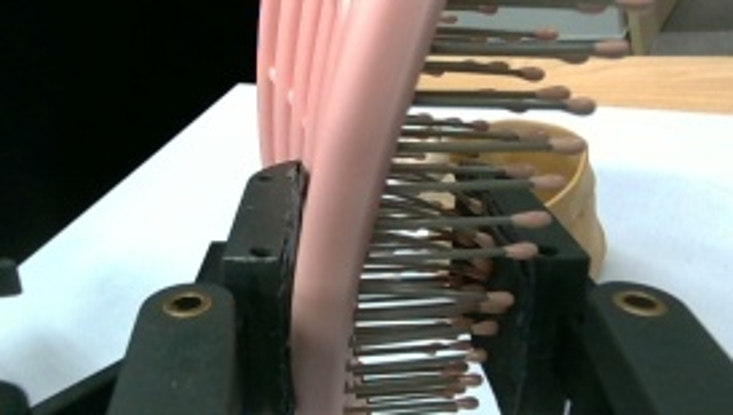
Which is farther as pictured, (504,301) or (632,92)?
(632,92)

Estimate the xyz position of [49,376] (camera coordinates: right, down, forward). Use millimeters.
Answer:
(-214, 114, 386)

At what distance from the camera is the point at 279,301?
0.074 meters

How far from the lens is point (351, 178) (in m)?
0.060

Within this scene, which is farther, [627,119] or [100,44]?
[100,44]

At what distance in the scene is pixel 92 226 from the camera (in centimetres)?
52.5

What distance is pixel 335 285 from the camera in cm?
6.6

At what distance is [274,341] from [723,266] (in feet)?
0.888

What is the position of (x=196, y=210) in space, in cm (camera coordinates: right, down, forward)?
(-14.3, 0.2, 48.2)

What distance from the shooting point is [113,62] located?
1.293m

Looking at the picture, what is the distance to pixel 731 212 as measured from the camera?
0.986 feet

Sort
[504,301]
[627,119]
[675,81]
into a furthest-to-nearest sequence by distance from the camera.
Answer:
[675,81]
[627,119]
[504,301]

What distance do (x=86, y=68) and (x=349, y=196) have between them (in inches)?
53.98

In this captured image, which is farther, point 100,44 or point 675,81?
point 100,44

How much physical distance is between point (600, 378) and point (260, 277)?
4.2cm

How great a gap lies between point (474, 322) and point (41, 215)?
1.344 m

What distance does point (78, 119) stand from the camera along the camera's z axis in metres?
1.249

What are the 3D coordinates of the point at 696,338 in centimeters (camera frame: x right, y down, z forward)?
(3.6, 1.4, 6.7)

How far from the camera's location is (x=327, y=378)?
0.242ft

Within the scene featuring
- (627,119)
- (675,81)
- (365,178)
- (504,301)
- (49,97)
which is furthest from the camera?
(49,97)

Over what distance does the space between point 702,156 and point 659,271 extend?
89 millimetres

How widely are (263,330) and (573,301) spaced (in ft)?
0.133

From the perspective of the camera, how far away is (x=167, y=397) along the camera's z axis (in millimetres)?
54
